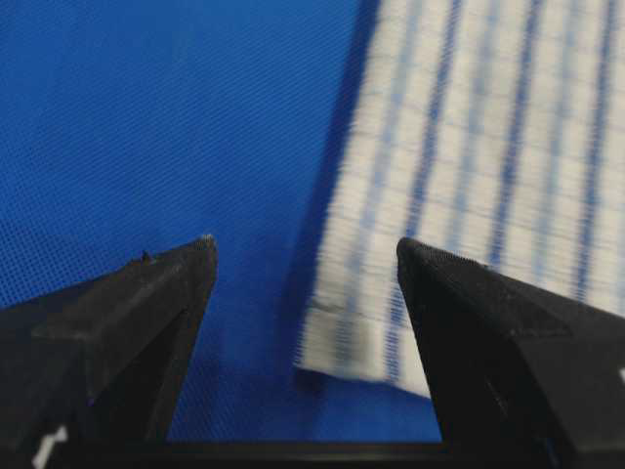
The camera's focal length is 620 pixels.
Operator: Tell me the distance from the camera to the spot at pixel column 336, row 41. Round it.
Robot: 8 in
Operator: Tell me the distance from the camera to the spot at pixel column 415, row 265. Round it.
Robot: 6 in
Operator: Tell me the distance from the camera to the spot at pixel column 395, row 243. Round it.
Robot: 7 in
